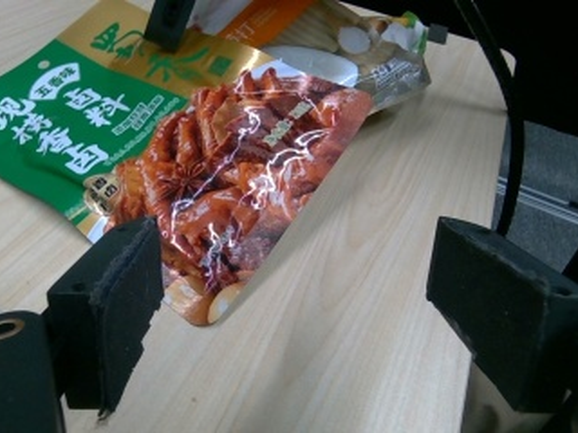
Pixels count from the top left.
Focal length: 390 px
Is a green-and-gold packet in the frame?

yes

